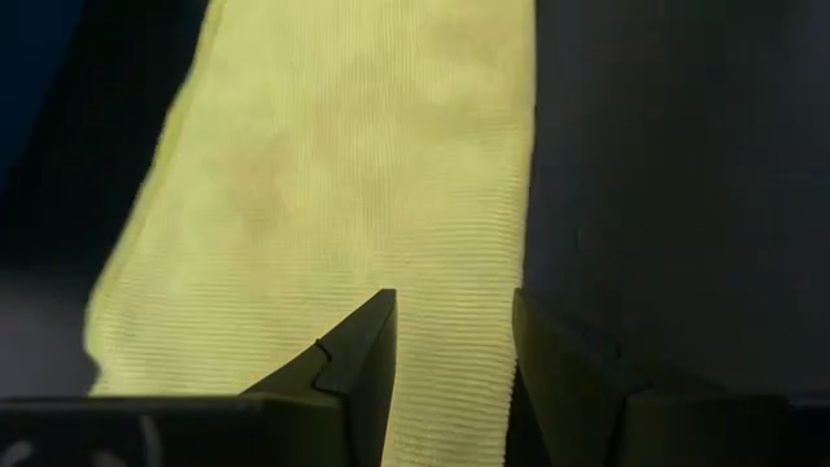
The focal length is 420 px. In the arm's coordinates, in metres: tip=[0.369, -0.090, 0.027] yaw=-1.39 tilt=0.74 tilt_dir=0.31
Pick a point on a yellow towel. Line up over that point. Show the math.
Yellow towel: pixel (335, 187)
Spot straight below the gripper: (461, 330)
Gap right in the picture ≈ -0.046 m
Gap up in the picture ≈ 0.055 m
Picture right, in the arm's axes = (cos(yaw), sin(yaw)) = (cos(-1.39), sin(-1.39)) = (0.180, -0.984)
Picture up, in the arm's axes = (-sin(yaw), cos(yaw)) = (0.984, 0.180)
Move = gap right × picture right + gap up × picture up = -0.046 × (0.180, -0.984) + 0.055 × (0.984, 0.180) = (0.046, 0.055) m
Target = tip + move = (0.369, -0.090) + (0.046, 0.055) = (0.415, -0.035) m
Length of the move = √(0.046² + 0.055²) = 0.072 m
Lined up before the move (within 0.02 m)? 0.072 ≥ 0.02, so no
